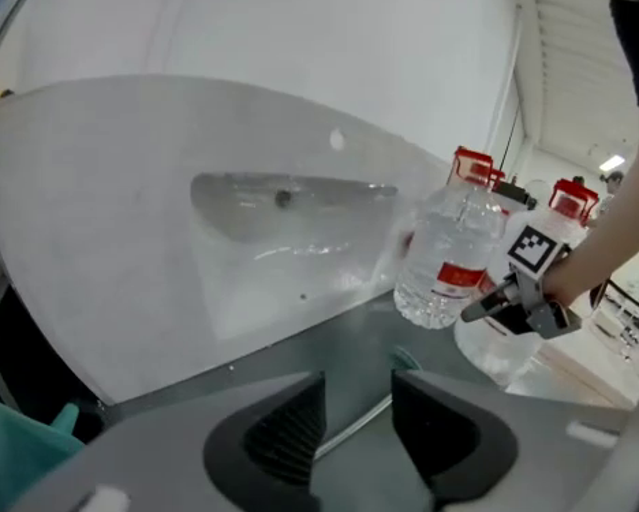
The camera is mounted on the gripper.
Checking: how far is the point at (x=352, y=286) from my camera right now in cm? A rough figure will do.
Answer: 59 cm.
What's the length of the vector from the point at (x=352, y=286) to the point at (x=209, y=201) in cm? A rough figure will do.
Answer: 43 cm.
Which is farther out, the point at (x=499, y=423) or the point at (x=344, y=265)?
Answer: The point at (x=344, y=265).
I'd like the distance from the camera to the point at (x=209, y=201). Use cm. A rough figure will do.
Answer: 27 cm.
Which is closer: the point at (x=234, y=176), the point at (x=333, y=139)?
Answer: The point at (x=234, y=176).
